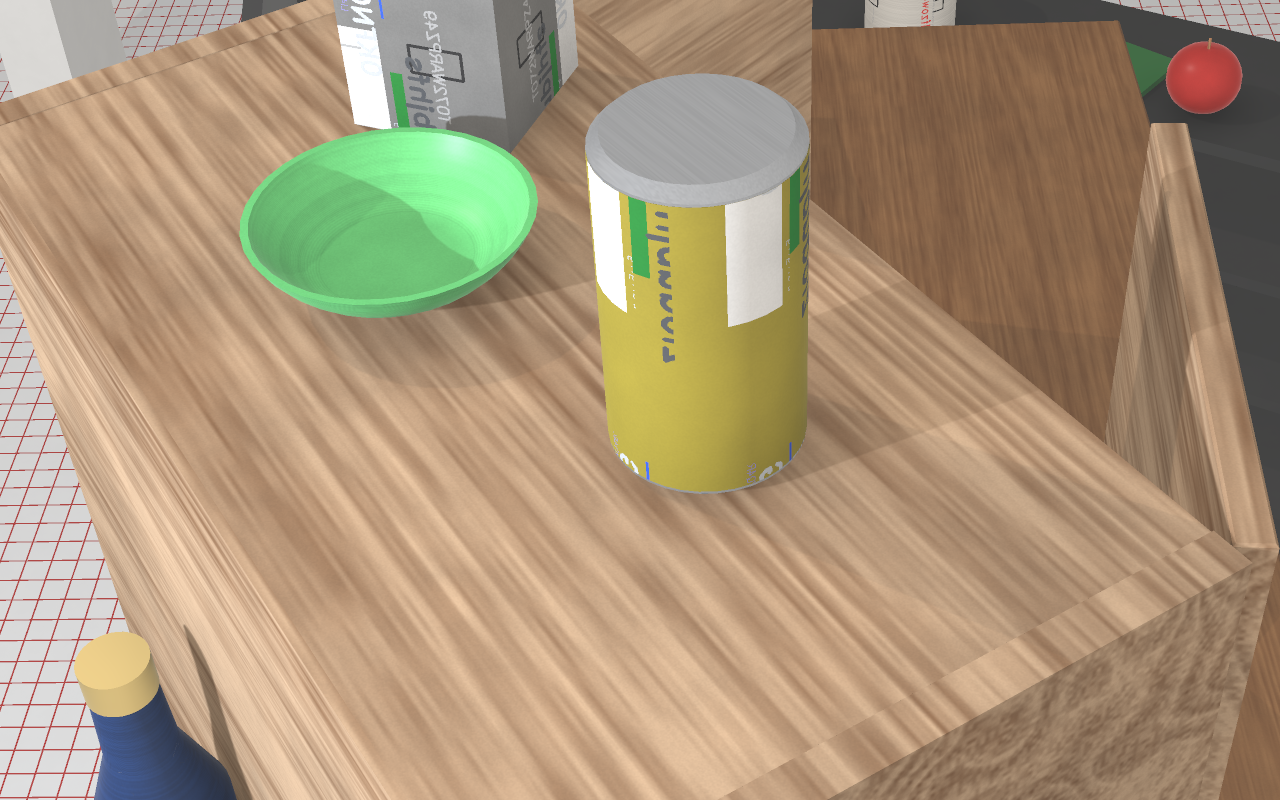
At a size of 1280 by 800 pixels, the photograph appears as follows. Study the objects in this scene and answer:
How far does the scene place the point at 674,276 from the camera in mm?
565

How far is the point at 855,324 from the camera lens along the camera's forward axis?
688 mm

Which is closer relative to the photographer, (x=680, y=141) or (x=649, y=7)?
(x=680, y=141)

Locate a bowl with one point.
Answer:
[389,221]

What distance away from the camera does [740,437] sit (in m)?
0.61

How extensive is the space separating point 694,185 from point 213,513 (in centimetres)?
20.2

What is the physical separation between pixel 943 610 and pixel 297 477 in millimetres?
216

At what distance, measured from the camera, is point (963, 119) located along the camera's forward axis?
1433mm

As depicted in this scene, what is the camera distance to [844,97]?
1463mm

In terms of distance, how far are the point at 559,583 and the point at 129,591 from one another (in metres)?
0.41

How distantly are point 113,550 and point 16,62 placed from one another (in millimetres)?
2157

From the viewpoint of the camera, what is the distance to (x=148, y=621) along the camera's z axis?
920 mm

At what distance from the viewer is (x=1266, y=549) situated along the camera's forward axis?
1.968 ft

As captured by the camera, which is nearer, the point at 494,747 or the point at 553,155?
the point at 494,747

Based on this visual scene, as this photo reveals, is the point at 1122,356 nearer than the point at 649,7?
Yes

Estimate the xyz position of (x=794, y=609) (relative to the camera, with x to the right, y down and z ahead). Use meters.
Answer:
(0.047, 0.064, 0.589)

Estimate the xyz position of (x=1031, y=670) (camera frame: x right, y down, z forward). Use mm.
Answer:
(114, 79, 566)

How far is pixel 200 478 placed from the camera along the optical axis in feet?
2.12
